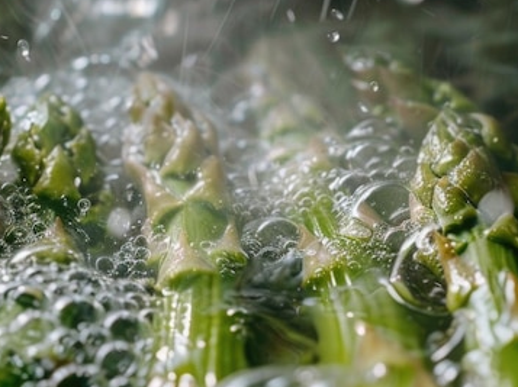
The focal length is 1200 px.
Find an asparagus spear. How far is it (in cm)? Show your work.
Location: (187, 241)
Edges: (158, 78), (208, 386)
Span in the image = √((208 − 158)² + (386 − 78)²) = 312 px
Real span ≈ 4.5 cm
Depth = focal length × real span / span in the image = 1200 × 4.5 / 312 = 17.3 cm
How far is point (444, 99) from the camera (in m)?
0.211
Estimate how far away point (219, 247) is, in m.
0.171
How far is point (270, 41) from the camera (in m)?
0.233
